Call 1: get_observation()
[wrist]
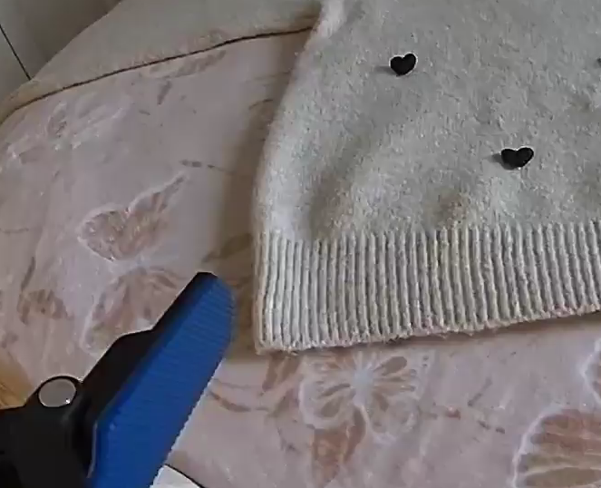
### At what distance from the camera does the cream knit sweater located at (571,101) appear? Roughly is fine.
0.32 meters

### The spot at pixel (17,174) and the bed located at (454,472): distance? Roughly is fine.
0.41 meters

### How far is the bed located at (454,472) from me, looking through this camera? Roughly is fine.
0.23 meters

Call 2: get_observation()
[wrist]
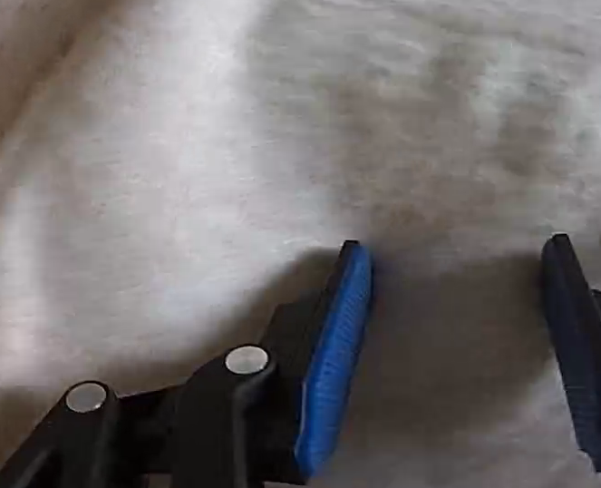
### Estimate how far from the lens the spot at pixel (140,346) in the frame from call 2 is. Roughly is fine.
0.12 meters

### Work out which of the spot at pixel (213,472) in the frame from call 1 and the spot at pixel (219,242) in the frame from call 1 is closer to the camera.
the spot at pixel (213,472) in the frame from call 1

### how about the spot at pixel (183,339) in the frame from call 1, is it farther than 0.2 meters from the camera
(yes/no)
no

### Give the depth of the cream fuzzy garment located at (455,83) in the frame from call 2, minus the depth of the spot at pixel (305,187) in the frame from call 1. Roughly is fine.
-0.21 meters

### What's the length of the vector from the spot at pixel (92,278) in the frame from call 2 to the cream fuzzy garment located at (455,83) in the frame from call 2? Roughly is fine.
0.10 meters

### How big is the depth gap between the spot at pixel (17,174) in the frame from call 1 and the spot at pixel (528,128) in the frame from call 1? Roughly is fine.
0.13 meters

